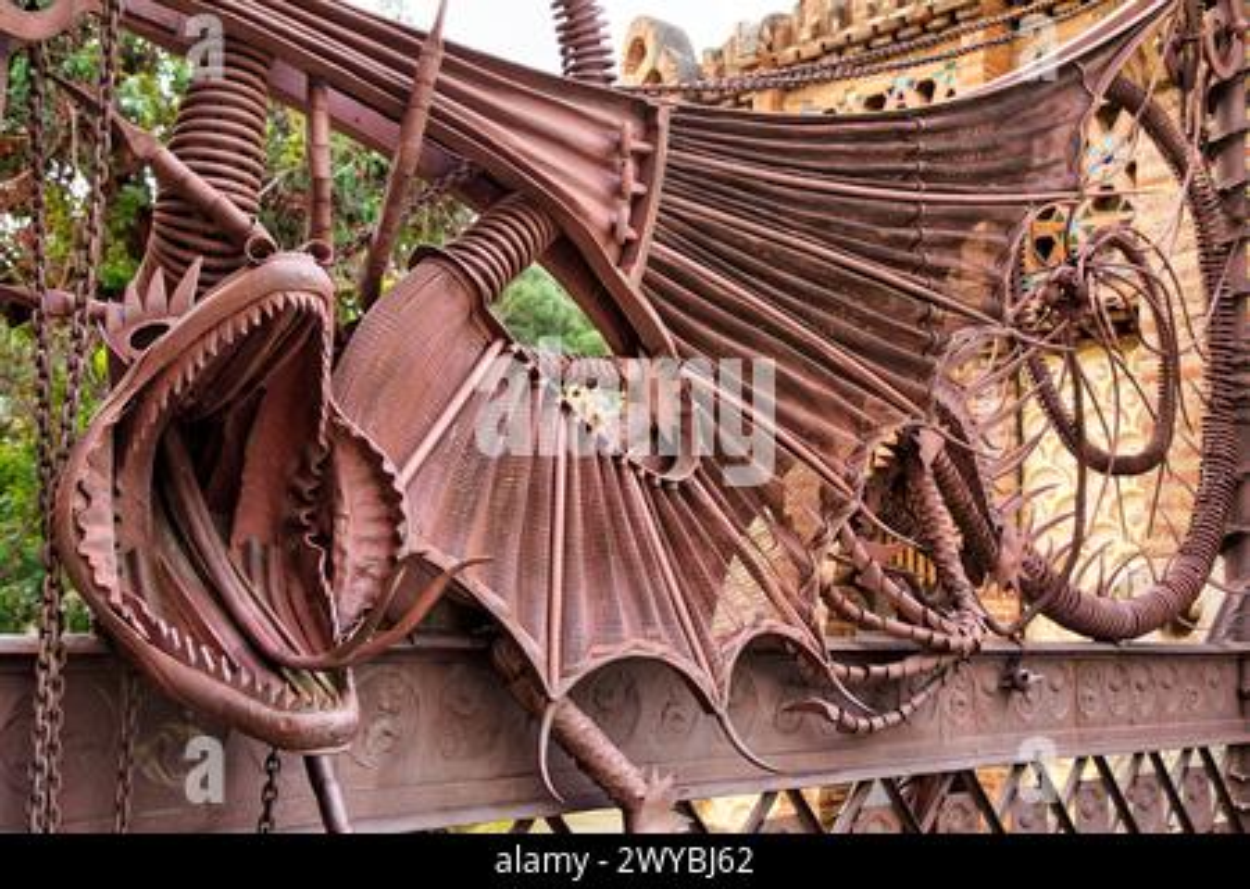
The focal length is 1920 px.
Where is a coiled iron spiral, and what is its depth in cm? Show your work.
Pixel: (218, 162)
Endpoints: (179, 279), (245, 48)
Span in pixels = sqrt((245 - 179)^2 + (279 - 48)^2) = 240 px
Actual span ≈ 40.7 cm
Distance from the camera = focal length * actual span / span in pixels = 1920 * 40.7 / 240 = 325.6 cm
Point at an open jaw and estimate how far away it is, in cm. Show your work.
Pixel: (240, 512)
Endpoints: (223, 284), (256, 734)
Span in pixels = sqrt((256 - 223)^2 + (734 - 284)^2) = 451 px
Actual span ≈ 72.6 cm
Distance from the camera = focal length * actual span / span in pixels = 1920 * 72.6 / 451 = 309.1 cm
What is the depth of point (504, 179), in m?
3.592
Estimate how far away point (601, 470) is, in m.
3.698
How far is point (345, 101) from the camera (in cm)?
352.2
